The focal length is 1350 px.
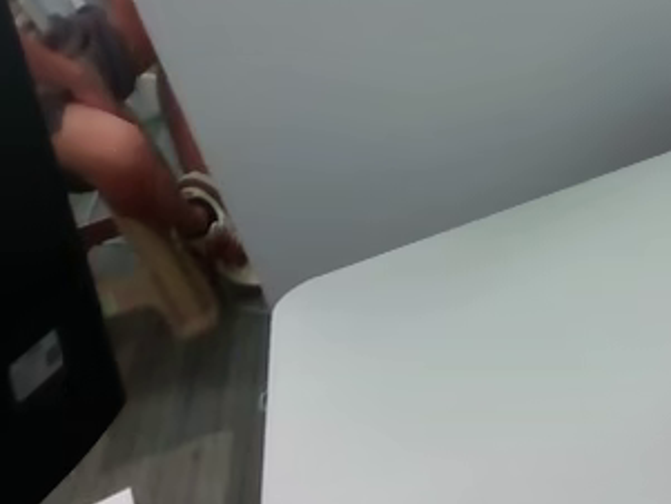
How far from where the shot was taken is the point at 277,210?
0.951 metres

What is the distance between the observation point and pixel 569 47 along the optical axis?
88.0cm

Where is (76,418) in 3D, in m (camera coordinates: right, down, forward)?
(-0.180, 0.115, 0.981)

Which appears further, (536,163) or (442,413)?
(536,163)

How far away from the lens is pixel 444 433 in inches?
25.81

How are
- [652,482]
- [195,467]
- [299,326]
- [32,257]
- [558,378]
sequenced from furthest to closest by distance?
1. [195,467]
2. [32,257]
3. [299,326]
4. [558,378]
5. [652,482]

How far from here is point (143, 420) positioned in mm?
2198

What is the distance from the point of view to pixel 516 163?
921mm

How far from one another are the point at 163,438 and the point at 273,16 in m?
1.332

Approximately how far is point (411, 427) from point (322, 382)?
0.085m

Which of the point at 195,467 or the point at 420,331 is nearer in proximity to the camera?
the point at 420,331

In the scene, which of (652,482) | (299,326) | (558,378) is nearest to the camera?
(652,482)

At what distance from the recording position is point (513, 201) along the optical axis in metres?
0.936

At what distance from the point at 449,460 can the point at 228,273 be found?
6.088 feet

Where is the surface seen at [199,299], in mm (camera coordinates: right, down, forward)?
(-235, 82, 2388)

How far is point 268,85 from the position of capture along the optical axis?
0.907m

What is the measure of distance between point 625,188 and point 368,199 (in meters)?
0.206

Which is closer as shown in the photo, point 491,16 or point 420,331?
point 420,331

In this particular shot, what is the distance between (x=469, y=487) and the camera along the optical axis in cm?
61.3

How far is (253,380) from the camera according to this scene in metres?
2.168

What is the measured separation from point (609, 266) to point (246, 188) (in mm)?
305

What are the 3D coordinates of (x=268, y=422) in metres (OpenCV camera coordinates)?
(-0.035, 0.090, 0.728)

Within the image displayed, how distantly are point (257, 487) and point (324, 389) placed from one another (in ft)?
3.944
